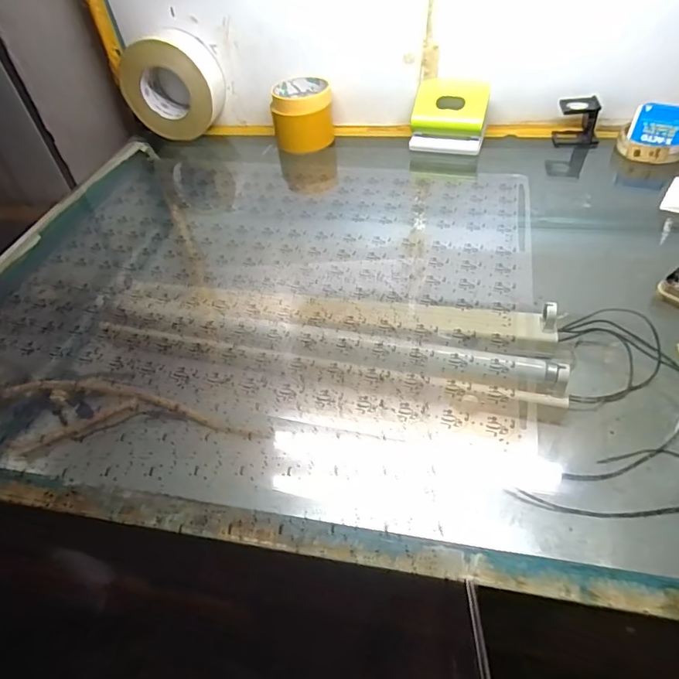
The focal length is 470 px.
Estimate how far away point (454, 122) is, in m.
0.626
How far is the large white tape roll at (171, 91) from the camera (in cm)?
71.4
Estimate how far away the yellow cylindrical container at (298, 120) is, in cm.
70.1
